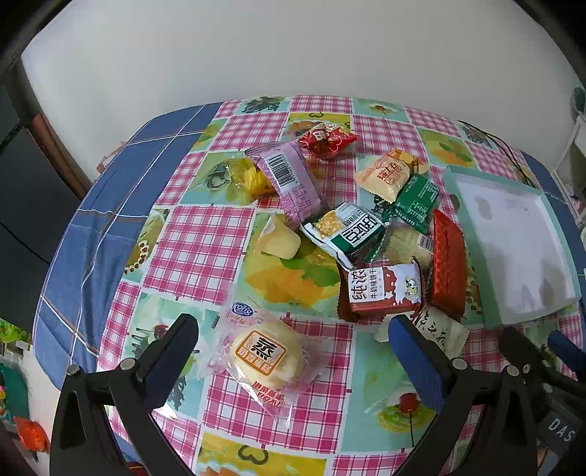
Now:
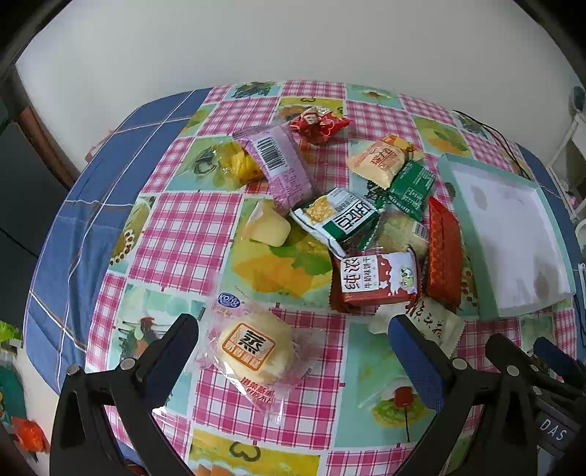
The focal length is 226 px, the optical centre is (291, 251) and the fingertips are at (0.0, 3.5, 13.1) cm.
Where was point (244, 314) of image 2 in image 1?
[256, 322]
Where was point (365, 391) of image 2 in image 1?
[371, 397]
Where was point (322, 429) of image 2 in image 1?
[329, 433]
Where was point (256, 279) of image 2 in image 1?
[268, 290]
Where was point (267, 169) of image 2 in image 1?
[278, 185]
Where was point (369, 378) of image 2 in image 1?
[375, 384]
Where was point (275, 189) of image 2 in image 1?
[286, 204]
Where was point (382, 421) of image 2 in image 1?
[388, 426]
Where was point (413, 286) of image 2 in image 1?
[417, 296]
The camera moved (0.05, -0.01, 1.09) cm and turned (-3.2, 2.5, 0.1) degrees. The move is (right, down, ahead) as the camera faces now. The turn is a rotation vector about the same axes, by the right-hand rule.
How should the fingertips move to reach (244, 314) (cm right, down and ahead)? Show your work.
In image 1: (256, 322)
Lens distortion: small
With the camera's turn undone = (256, 322) rotated by (3.2, -2.5, -0.1) degrees = (247, 309)
Parallax in y = 309 - 314 = -5 px, too small to triangulate
Depth by eye ~ 15.2 cm
Right of the camera ~ -3.4 cm
Down from the camera ~ 4.4 cm
From the fingertips = (right, down, depth) - fingertips = (-3.4, 4.4, 15.2) - (0.0, 3.5, 13.1) = (-3.4, 0.9, 2.1) cm
Is that point where the fingertips would close? no
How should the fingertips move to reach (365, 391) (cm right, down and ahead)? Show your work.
In image 1: (371, 397)
Lens distortion: too large to triangulate
Depth by eye ~ 15.8 cm
Right of the camera ~ 6.3 cm
Down from the camera ~ 12.0 cm
From the fingertips = (right, down, depth) - fingertips = (6.3, 12.0, 15.8) - (0.0, 3.5, 13.1) = (6.3, 8.5, 2.7) cm
Is that point where the fingertips would close? no
